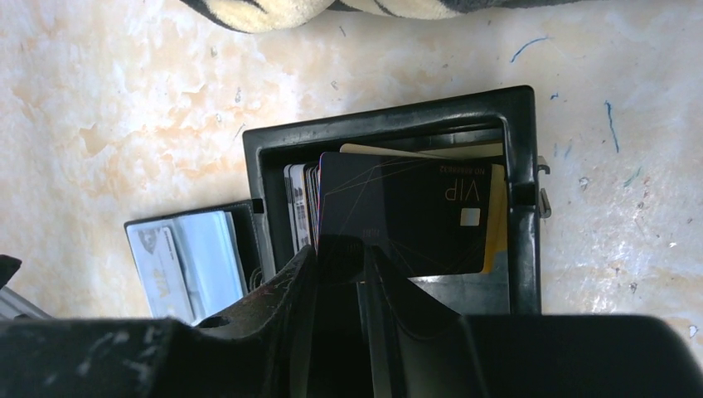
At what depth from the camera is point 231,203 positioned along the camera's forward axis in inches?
10.80

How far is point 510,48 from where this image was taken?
0.179m

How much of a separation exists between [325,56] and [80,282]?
0.383m

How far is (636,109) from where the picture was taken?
16.2 cm

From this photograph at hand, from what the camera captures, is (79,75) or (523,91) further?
(79,75)

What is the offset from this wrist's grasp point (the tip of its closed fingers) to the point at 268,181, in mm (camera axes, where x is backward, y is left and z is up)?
(-19, 35, 30)

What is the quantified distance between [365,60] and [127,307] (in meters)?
0.346

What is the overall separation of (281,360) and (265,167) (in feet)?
0.360

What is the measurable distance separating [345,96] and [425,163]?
102 mm

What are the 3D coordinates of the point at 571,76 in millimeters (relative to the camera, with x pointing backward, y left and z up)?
(-170, -105, 60)

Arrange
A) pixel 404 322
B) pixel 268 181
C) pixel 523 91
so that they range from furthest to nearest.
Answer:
pixel 268 181 → pixel 523 91 → pixel 404 322

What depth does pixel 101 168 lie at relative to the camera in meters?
0.344

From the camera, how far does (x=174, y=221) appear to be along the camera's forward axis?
0.964 ft

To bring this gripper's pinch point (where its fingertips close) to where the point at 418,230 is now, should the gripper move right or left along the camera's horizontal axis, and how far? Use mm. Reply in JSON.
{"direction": "right", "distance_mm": 30}

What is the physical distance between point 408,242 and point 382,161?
0.111ft

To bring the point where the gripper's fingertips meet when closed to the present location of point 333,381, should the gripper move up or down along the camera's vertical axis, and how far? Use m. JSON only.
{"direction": "down", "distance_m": 0.076}

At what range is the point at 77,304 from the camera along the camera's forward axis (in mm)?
411

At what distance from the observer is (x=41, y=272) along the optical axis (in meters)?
0.434

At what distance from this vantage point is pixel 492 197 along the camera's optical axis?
143mm

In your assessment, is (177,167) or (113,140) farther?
(113,140)

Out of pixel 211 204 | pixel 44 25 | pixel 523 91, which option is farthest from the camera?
pixel 44 25

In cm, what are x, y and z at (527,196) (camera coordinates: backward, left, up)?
(-12.0, -5.9, 0.1)

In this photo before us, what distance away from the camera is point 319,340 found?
0.188 m

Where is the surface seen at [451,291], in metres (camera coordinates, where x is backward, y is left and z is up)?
(-0.213, -0.059, -0.054)

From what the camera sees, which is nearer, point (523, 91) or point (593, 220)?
point (523, 91)

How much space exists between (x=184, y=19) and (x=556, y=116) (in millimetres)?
262

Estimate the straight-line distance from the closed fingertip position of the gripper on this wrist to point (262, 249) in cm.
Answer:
4.9
